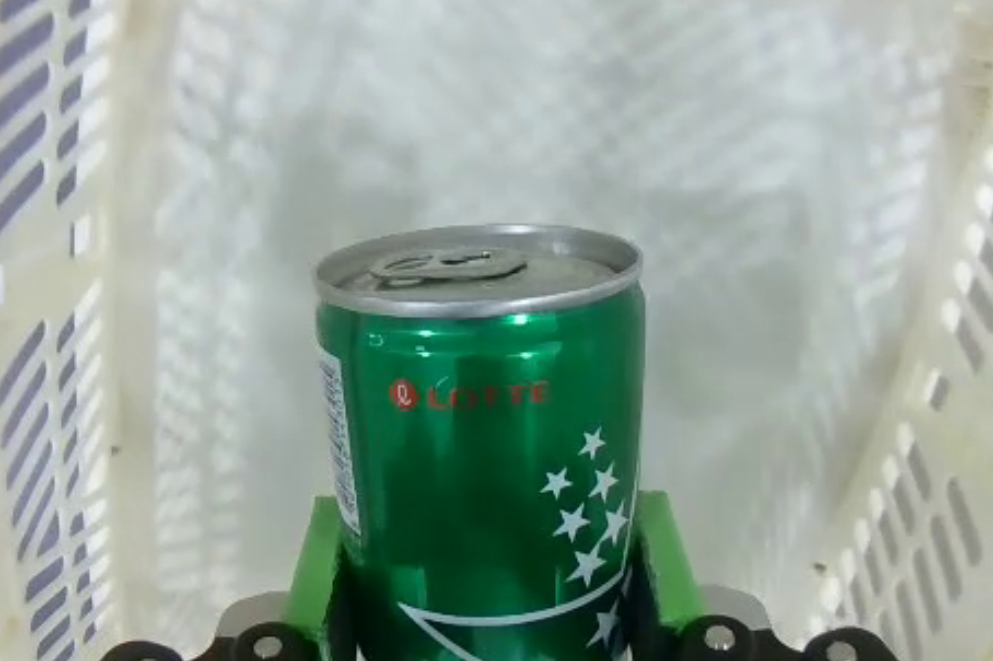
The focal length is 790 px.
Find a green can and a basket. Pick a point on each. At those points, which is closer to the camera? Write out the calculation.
Green can: at (482, 349), depth ≈ 10.4 cm
Basket: at (108, 53), depth ≈ 18.1 cm
Comparison: 10.4 < 18.1
Answer: green can
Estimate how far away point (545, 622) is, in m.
0.116
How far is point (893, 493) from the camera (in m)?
0.203
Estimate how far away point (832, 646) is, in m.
0.095
